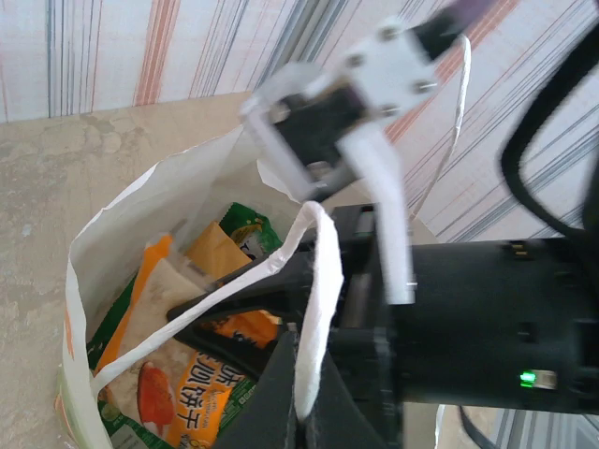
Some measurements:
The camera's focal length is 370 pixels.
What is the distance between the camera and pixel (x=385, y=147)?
0.099 meters

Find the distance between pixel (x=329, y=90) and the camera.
0.091 meters

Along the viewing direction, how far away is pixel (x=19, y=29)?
0.379 meters

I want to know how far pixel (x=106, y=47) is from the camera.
0.459 meters

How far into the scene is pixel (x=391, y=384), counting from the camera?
0.101 meters

